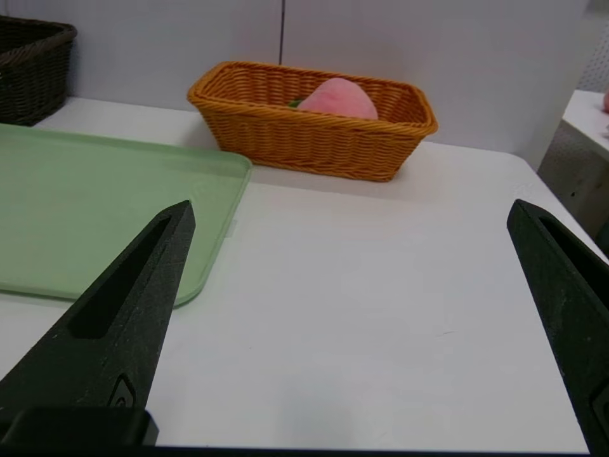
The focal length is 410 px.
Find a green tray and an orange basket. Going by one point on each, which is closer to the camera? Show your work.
Green tray: pixel (33, 200), depth: about 40.3 cm
Orange basket: pixel (323, 143), depth: about 48.7 cm
Compare the depths: 40.3 < 48.7
Closer to the camera: green tray
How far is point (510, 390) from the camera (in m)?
0.287
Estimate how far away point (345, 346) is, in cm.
30.3
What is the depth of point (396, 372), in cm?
28.9
